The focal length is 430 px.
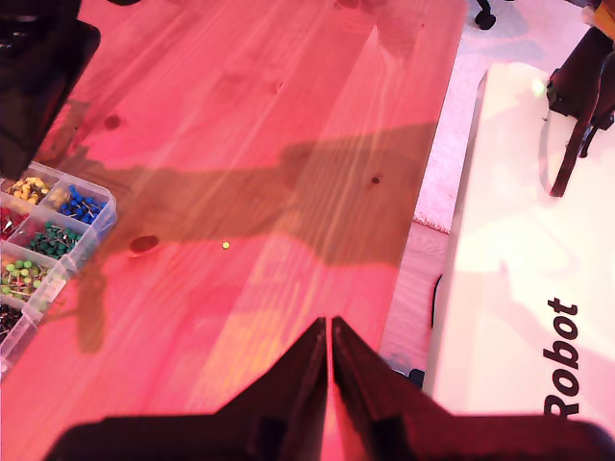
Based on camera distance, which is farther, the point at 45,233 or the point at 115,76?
the point at 115,76

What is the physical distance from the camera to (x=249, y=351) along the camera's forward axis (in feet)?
0.771

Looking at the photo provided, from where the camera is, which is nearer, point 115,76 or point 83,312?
point 83,312

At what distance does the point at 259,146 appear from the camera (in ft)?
1.039

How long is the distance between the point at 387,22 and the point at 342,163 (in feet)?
0.669

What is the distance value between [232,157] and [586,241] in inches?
9.99

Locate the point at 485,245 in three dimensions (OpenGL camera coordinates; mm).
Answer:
(115, -6, -292)

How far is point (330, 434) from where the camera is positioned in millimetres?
221

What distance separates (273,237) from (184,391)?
104 mm

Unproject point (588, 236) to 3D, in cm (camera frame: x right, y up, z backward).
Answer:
(19.2, -0.1, -30.6)

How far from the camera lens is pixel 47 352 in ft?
0.704

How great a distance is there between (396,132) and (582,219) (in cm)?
15.1

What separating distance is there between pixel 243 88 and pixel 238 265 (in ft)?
0.522

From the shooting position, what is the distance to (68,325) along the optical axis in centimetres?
22.4

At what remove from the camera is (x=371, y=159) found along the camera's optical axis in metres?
0.332

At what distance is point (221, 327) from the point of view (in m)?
0.239

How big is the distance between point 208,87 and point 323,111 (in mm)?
92

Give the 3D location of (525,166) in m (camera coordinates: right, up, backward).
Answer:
(0.164, 0.054, -0.339)

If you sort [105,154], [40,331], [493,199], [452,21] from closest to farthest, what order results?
[40,331] < [105,154] < [493,199] < [452,21]

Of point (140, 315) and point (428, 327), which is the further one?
point (428, 327)

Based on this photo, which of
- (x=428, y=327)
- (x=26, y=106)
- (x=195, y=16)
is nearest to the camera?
(x=26, y=106)

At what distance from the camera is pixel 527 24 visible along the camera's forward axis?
220.9 centimetres

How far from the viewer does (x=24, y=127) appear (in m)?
0.170
